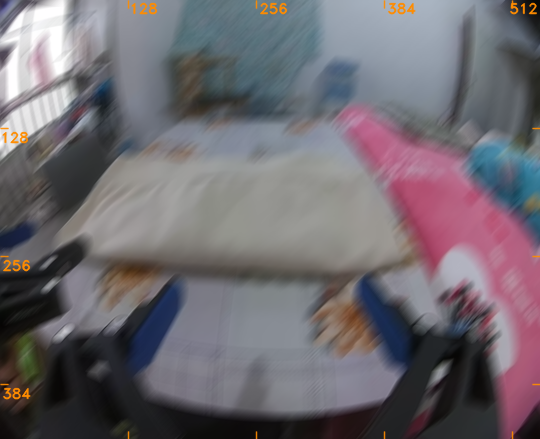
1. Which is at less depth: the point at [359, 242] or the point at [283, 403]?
The point at [283, 403].
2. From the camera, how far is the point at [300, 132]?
Roughly 60.4 centimeters.
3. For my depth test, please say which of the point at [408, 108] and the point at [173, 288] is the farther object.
The point at [408, 108].
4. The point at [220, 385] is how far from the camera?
Roughly 14.7 centimeters.
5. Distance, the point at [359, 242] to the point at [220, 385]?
Roughly 21.3 centimeters.
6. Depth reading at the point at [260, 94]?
Roughly 180.0 centimeters.
